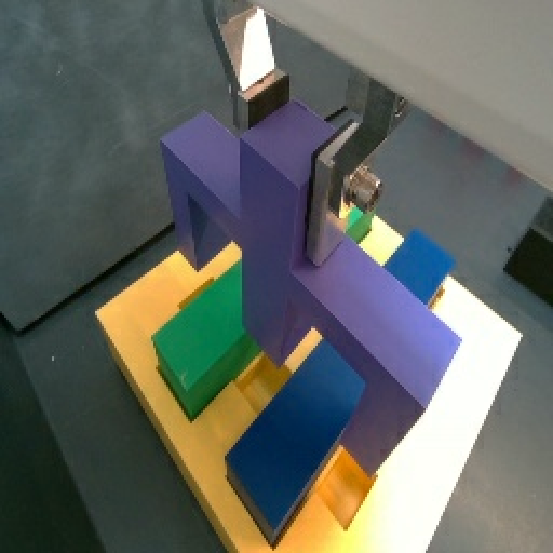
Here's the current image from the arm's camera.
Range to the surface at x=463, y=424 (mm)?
220
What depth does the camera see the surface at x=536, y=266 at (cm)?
34.4
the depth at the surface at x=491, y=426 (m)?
0.278
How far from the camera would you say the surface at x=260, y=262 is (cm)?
15.4
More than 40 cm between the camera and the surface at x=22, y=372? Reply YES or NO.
NO.
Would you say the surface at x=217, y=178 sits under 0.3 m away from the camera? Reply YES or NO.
YES.
